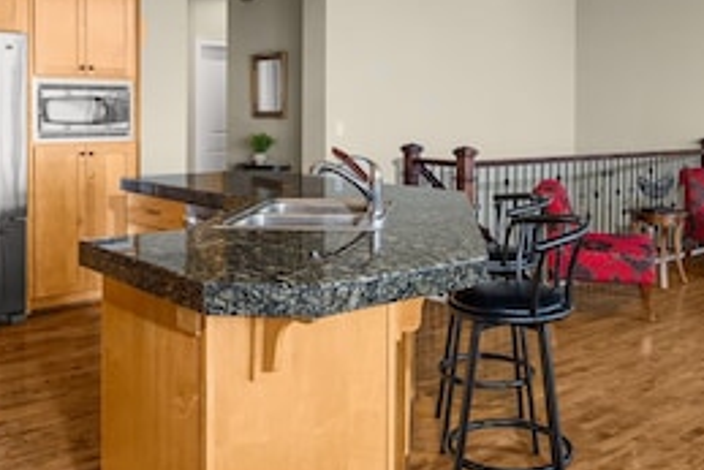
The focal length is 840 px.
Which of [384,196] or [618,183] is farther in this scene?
[618,183]

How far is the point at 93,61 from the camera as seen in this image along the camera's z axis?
534 cm

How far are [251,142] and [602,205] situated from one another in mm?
3207

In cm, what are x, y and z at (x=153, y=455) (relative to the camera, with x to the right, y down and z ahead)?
(-47, 51, 213)

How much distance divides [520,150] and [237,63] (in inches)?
116

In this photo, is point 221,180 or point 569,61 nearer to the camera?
point 221,180

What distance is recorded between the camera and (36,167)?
5.20 m

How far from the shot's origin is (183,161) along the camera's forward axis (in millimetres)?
6070

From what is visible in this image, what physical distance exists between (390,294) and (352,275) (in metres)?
0.10

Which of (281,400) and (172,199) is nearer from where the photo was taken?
(281,400)

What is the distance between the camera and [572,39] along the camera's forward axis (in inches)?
332

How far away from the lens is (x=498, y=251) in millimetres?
3104

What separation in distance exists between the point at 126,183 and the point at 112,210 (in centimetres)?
139

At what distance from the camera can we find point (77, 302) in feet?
18.1

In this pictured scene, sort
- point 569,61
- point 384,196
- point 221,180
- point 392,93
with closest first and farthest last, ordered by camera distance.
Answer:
point 384,196 → point 221,180 → point 392,93 → point 569,61

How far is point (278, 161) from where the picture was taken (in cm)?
763

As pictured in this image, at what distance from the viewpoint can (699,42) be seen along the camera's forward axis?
737 centimetres

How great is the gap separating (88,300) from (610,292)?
3560 millimetres

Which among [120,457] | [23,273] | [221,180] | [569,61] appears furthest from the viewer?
[569,61]

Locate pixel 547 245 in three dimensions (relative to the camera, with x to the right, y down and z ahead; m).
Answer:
(0.54, 0.02, 2.31)

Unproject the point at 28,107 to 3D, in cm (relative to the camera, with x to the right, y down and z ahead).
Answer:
(-194, -79, 510)

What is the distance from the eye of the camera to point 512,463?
3.11 meters

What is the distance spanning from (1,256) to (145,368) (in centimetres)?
331
